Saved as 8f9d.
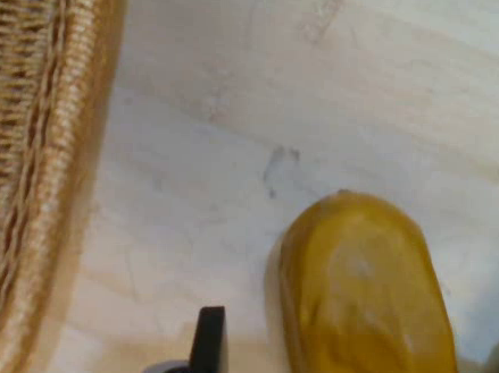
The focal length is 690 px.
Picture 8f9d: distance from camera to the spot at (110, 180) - 28 centimetres
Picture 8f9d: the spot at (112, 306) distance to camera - 27 centimetres
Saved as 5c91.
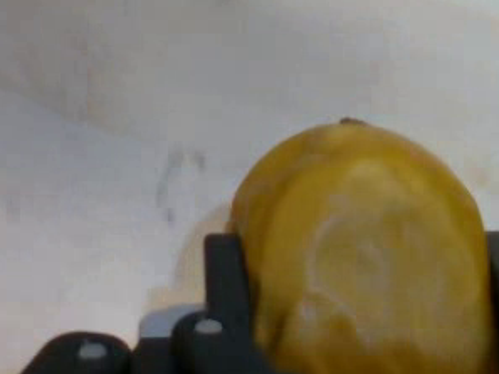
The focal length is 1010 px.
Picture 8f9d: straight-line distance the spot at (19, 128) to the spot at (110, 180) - 4 centimetres
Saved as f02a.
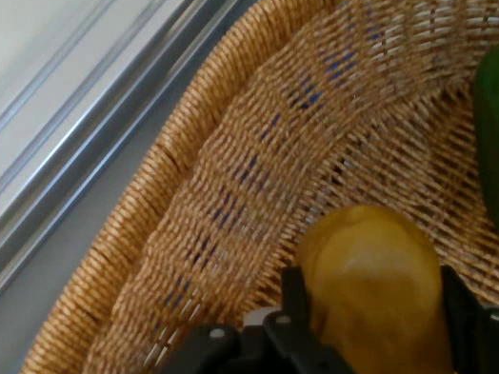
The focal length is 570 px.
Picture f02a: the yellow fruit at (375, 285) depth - 16 centimetres
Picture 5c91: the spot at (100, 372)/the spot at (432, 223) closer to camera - The spot at (100, 372)
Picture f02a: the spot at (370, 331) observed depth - 16 centimetres
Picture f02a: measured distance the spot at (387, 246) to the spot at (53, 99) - 25 centimetres
